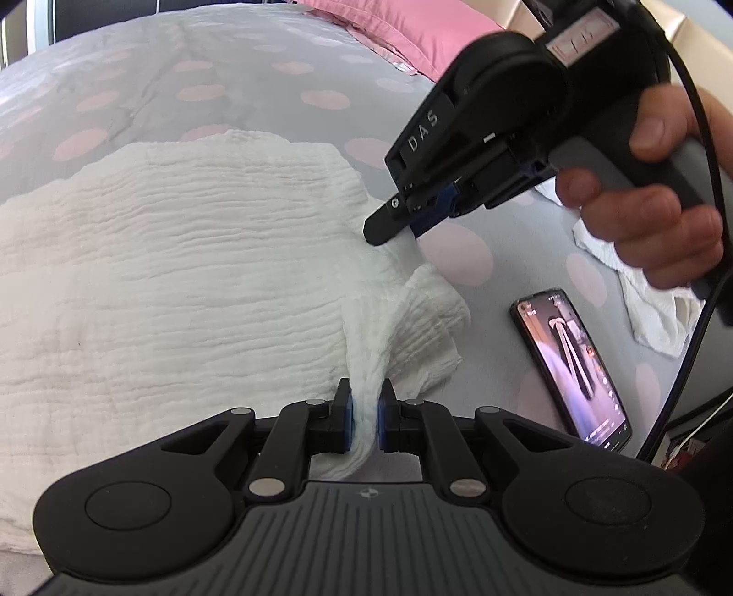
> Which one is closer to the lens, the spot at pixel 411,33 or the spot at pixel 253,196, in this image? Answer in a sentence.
The nearer one is the spot at pixel 253,196.
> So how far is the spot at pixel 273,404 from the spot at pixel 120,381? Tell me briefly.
Somewhere around 0.080 m.
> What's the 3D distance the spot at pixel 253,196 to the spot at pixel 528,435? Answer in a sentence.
The distance is about 0.184 m.
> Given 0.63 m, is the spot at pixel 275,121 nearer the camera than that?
Yes.
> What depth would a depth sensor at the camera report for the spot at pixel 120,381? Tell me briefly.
About 0.131 m.
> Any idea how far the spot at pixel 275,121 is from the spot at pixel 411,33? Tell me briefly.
Best guess: 0.555 m.
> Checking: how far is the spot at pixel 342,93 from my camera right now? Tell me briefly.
Maybe 0.435 m.
